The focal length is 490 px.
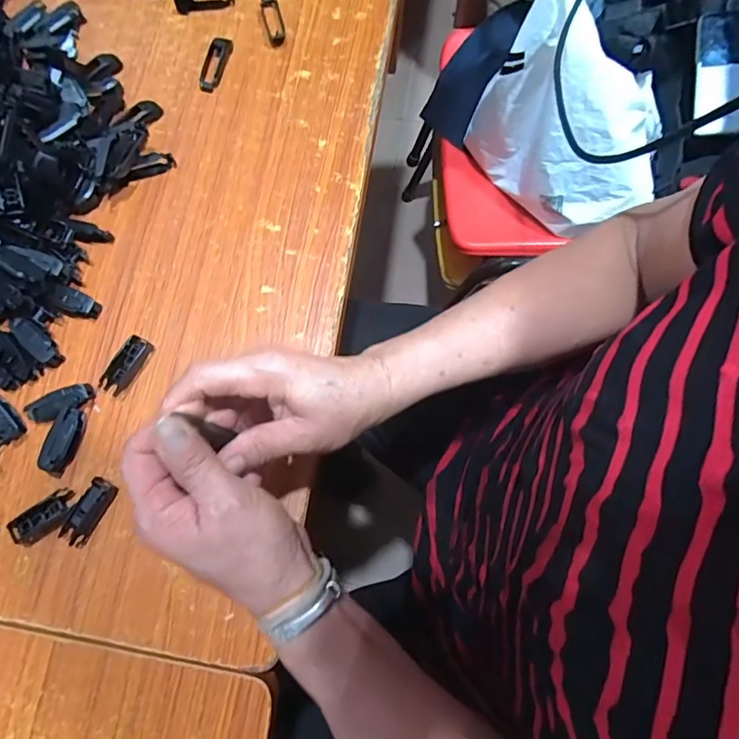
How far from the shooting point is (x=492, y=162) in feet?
2.023

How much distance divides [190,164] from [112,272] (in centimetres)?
11.9

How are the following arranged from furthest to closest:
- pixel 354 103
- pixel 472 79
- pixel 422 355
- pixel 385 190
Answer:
pixel 385 190 > pixel 472 79 > pixel 354 103 > pixel 422 355

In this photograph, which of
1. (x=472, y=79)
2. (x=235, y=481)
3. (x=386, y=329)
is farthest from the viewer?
(x=472, y=79)

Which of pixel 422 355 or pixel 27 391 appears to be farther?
pixel 27 391

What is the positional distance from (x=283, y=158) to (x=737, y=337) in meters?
0.358

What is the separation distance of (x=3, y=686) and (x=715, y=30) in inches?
34.49

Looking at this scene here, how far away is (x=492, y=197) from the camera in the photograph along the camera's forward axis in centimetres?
63.4

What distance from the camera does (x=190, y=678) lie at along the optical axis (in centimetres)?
33.1

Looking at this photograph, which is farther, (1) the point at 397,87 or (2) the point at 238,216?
(1) the point at 397,87

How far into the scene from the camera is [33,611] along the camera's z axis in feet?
1.112

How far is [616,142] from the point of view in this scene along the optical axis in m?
0.510

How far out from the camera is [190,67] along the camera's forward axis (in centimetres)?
45.5

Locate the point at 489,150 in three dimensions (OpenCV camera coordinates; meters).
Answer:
(0.142, -0.262, 0.601)

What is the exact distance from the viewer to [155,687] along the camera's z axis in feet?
1.084

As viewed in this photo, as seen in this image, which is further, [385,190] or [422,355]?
[385,190]

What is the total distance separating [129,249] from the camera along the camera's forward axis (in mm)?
411

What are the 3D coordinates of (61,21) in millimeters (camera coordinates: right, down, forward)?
(-291, -330, 452)

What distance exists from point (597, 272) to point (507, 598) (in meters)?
0.227

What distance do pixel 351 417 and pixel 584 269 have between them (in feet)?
0.649

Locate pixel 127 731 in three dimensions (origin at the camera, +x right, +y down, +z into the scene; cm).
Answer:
(-16.4, 24.4, 32.3)

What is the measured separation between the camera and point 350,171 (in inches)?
16.90

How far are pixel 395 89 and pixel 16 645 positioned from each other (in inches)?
46.31
